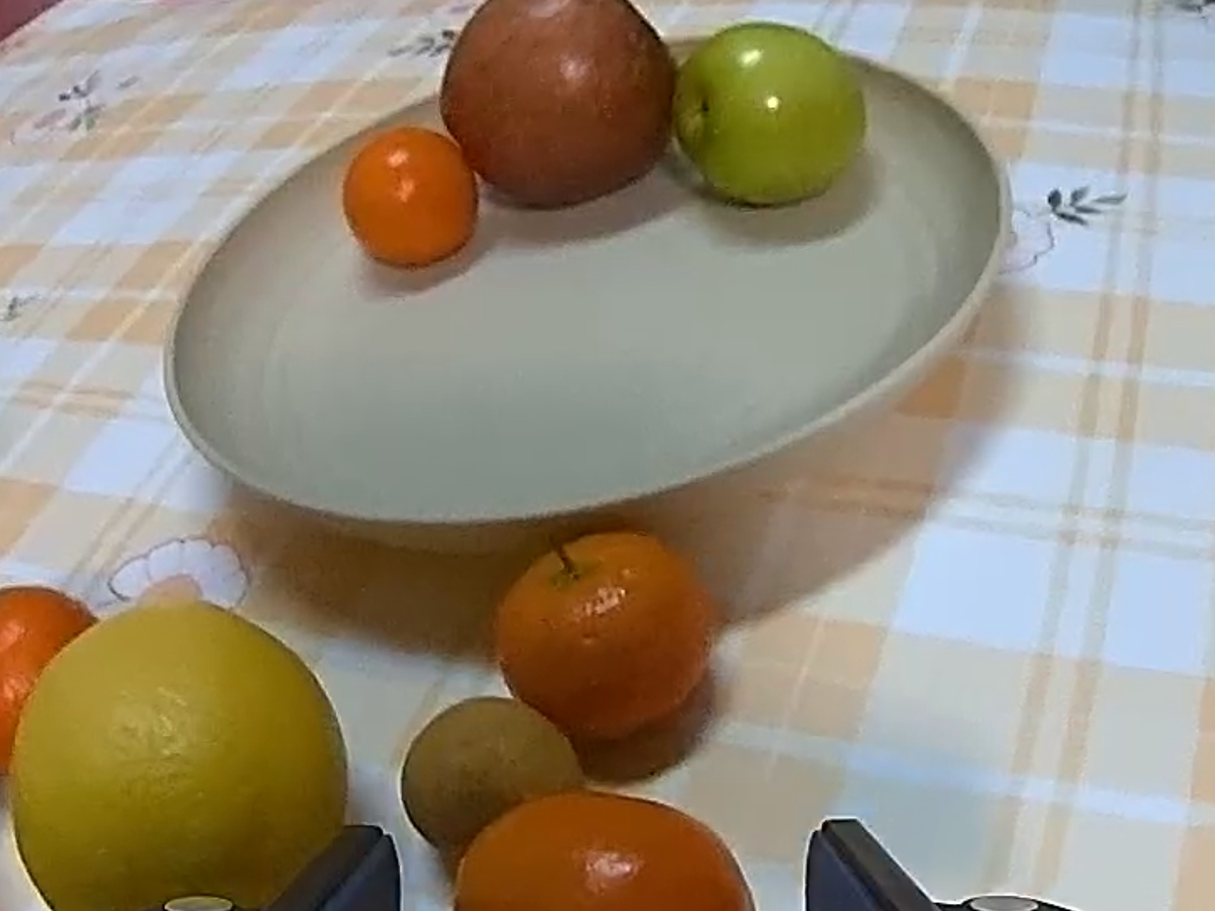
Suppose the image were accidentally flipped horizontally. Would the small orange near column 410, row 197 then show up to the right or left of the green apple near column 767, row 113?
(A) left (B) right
B

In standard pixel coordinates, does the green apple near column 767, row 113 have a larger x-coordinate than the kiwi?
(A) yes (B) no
A

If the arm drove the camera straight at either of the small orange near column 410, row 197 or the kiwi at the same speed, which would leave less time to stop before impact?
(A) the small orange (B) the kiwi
B

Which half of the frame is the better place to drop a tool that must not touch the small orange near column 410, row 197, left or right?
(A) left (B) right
B

